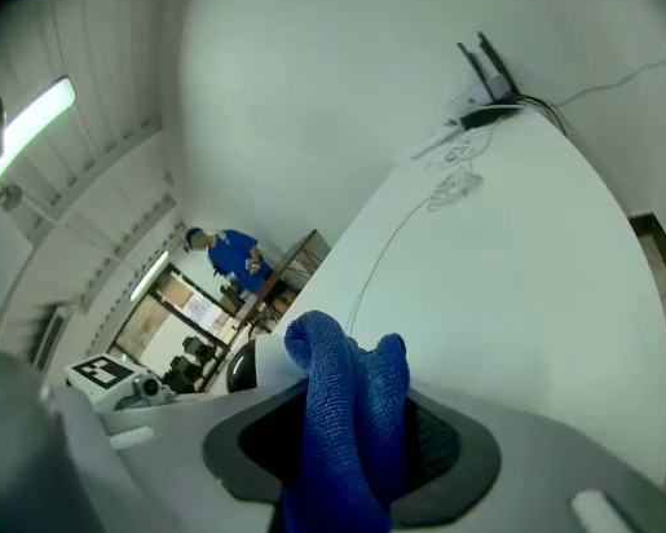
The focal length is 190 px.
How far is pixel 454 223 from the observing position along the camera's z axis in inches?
9.04

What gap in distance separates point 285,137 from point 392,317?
123.1 cm

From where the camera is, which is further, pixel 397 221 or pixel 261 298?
pixel 261 298

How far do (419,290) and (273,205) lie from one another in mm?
1623

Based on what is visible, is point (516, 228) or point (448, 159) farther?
point (448, 159)

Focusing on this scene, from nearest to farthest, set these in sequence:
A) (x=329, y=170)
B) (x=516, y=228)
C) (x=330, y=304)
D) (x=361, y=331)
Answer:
(x=516, y=228) < (x=361, y=331) < (x=330, y=304) < (x=329, y=170)

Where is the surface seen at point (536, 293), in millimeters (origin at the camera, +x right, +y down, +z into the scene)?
(142, 16, 95)

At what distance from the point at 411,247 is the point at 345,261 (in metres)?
0.189

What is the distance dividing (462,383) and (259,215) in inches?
78.68

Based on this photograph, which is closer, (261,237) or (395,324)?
(395,324)

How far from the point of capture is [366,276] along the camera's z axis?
1.040ft

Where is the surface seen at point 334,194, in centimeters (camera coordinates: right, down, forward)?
(0.3, -45.6, 121.8)

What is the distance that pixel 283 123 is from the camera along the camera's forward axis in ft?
3.218

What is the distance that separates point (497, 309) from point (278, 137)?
1335 mm

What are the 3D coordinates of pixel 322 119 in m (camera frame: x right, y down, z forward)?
(-0.066, -0.732, 0.870)

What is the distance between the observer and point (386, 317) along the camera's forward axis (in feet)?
0.684

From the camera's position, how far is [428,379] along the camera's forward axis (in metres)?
0.119

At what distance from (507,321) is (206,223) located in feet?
11.322

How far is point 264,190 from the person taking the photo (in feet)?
5.011

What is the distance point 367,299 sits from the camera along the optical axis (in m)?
0.265

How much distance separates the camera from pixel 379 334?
0.644 ft

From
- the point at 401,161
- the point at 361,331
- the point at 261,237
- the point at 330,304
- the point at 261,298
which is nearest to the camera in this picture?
the point at 361,331

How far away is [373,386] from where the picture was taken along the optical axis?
0.232ft
